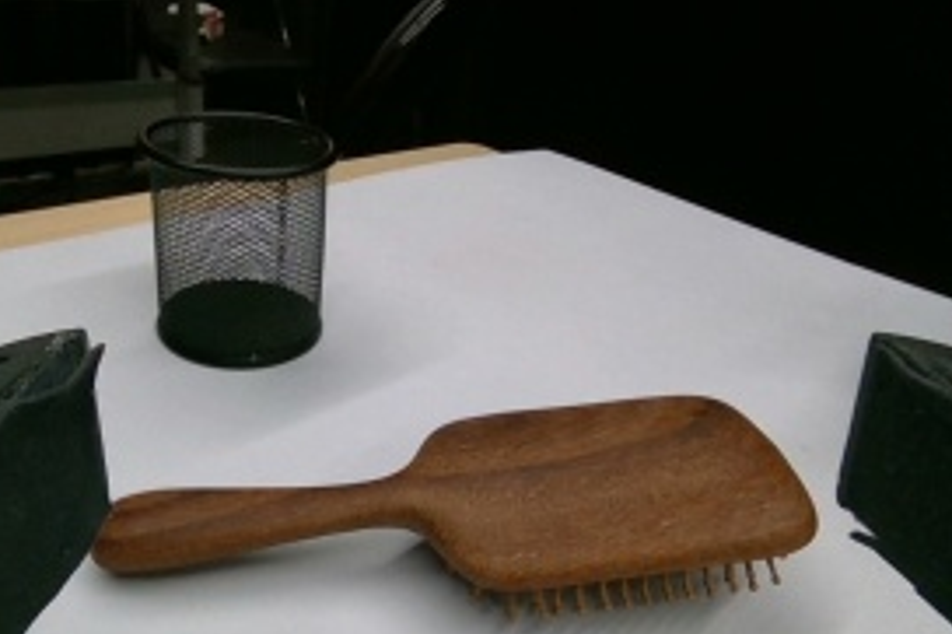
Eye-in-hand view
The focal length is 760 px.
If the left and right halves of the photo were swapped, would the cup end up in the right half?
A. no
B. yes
B
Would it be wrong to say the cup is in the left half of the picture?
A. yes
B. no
B
